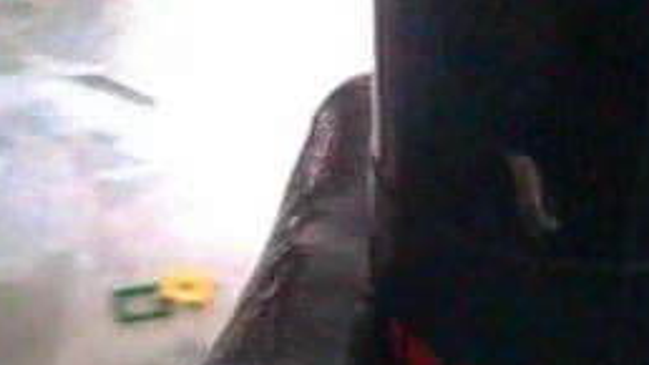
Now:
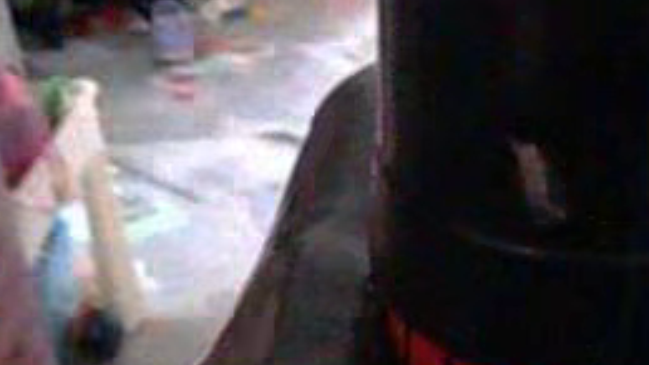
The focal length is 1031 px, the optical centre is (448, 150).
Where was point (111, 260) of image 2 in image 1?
out of view
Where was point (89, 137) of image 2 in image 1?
out of view
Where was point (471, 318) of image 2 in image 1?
on the gripper
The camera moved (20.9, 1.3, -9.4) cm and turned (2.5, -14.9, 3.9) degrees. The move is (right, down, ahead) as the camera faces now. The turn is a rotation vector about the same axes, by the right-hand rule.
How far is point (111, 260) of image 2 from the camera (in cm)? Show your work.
Same point in image 1: out of view, so can't triangulate
Estimated depth: about 153.4 cm
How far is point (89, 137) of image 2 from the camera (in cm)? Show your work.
Same point in image 1: out of view, so can't triangulate
Estimated depth: about 142.4 cm
